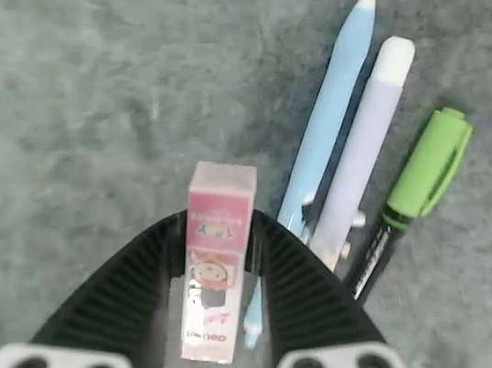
How wide should I open the fingers to get around the pink eraser in millimeters? Format: JSON
Answer: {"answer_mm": 17}
Which of the two, the blue pen or the pink eraser, is further from the camera? Format: JSON
Answer: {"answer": "blue pen"}
